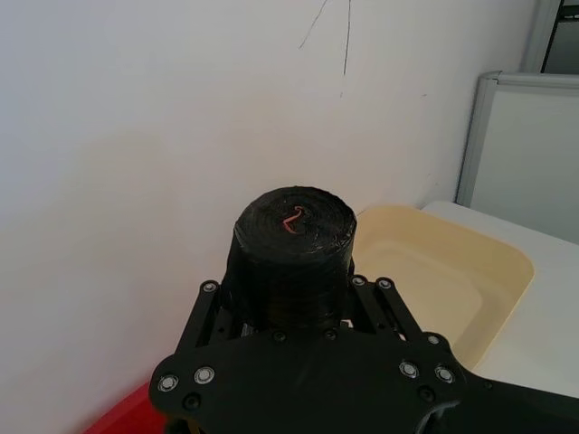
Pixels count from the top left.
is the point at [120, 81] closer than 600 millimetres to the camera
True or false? true
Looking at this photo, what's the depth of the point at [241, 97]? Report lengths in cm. 36.3 centimetres
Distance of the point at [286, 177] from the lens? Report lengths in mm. 462 millimetres
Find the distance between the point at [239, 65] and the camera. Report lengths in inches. 13.5 inches
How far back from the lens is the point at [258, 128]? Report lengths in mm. 399 millimetres
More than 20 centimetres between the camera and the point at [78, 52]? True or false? true
